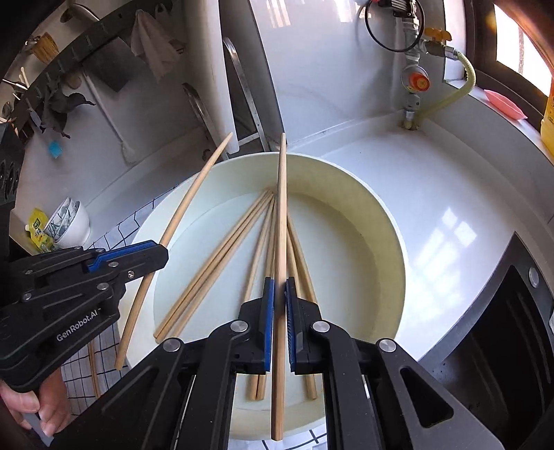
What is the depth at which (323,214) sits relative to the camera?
0.248m

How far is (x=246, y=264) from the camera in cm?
23.2

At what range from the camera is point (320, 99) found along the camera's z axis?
0.906 ft

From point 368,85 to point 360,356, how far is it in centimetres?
40.3

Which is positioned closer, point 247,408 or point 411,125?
point 247,408

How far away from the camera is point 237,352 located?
0.067m

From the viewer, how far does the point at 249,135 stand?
0.315 m

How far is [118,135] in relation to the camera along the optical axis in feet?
1.180

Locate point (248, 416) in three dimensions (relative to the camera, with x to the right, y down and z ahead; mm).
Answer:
(-25, 154, 131)

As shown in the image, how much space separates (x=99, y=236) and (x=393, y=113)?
0.722m

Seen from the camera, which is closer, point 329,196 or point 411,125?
point 329,196

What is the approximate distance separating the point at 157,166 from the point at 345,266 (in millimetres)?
505

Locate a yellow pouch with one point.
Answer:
(36, 228)

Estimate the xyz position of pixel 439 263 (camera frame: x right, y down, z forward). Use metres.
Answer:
(0.199, 0.034, 0.206)

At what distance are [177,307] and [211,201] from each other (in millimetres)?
150

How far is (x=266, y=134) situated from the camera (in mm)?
334

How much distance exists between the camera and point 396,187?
0.281 metres

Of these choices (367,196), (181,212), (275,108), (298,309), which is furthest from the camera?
(275,108)
